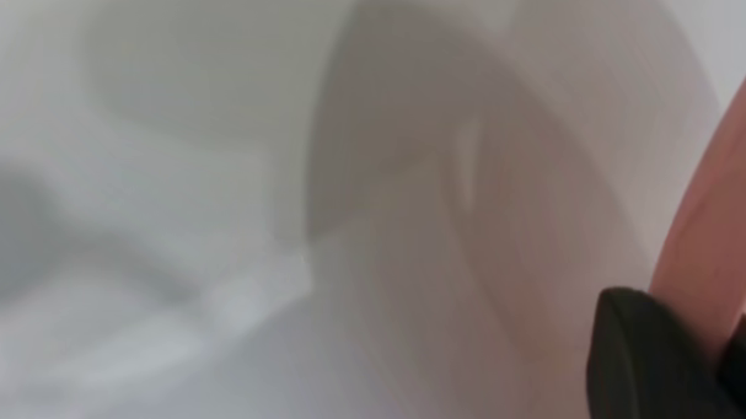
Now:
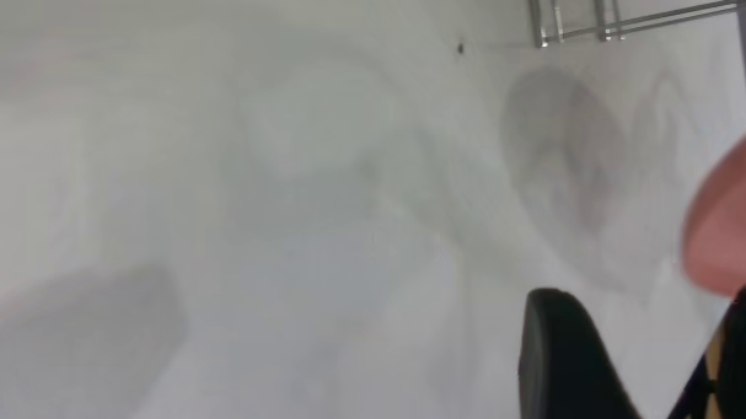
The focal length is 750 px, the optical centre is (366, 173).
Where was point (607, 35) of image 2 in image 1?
out of view
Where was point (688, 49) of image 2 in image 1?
out of view
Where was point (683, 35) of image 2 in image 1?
out of view
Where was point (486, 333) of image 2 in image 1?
out of view
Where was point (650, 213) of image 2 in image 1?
out of view
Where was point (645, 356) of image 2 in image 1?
out of view
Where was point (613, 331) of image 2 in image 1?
out of view
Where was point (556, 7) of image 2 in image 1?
out of view
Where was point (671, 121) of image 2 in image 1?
out of view
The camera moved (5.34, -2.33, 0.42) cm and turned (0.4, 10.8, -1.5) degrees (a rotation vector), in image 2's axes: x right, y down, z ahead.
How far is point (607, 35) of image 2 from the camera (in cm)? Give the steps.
Same point in image 1: out of view, so can't triangulate
Depth by eye: about 44.7 cm
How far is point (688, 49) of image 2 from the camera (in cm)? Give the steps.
Same point in image 1: out of view, so can't triangulate
Depth by eye: about 58.1 cm
